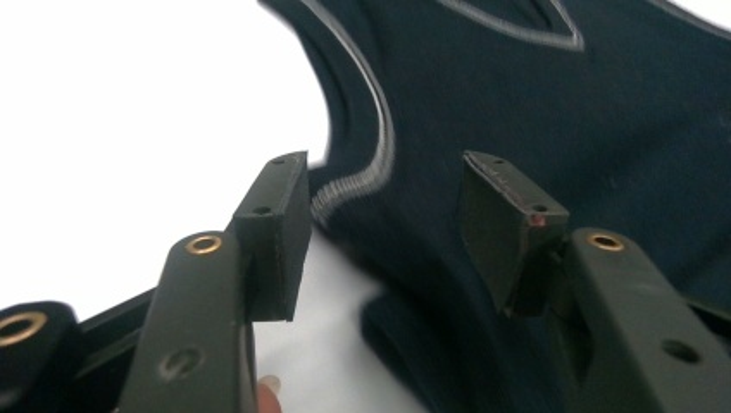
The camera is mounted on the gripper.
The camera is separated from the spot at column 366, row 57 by 224 millimeters.
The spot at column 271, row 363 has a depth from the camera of 123 millimeters.
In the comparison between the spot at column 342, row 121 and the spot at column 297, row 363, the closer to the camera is the spot at column 297, row 363.
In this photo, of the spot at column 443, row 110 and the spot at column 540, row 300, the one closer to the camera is the spot at column 540, row 300.
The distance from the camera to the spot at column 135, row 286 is 128 millimeters.
